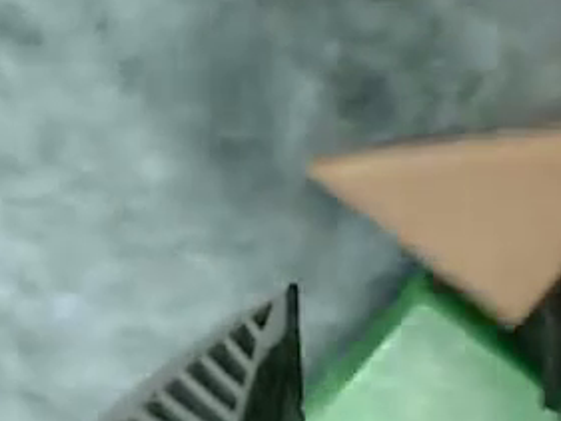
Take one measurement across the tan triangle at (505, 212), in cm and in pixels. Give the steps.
Physical size ≈ 2.5 cm
Endpoints: (496, 130), (519, 324)
Size in the image = √((519 − 496)² + (324 − 130)²) = 195 px
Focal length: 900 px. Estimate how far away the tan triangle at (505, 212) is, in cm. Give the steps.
Depth = focal length × physical size ÷ size in the image = 900 × 2.5 ÷ 195 = 11.5 cm
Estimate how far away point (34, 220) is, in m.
0.124
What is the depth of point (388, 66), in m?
0.114
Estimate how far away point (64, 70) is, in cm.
11.4
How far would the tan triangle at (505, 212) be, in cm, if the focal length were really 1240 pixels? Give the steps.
Depth = focal length × physical size ÷ size in the image = 1240 × 2.5 ÷ 195 = 15.9 cm
